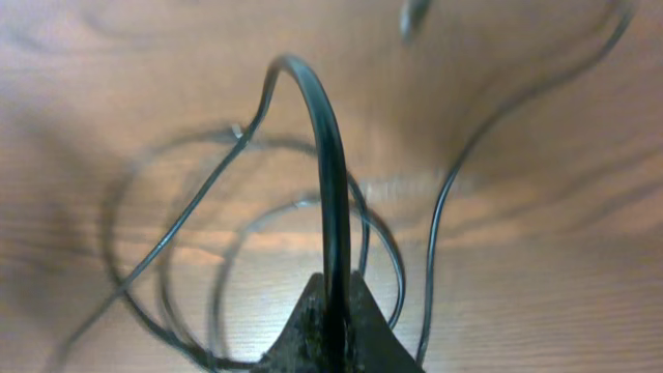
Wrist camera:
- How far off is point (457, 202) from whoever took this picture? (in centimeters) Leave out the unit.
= 23.4
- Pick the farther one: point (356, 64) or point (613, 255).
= point (356, 64)
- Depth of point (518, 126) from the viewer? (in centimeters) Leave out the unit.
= 23.1
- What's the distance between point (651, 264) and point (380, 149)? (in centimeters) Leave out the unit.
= 18.2
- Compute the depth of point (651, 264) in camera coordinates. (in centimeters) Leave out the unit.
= 20.4
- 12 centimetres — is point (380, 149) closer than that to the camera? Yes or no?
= no
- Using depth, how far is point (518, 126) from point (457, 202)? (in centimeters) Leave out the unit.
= 6.7
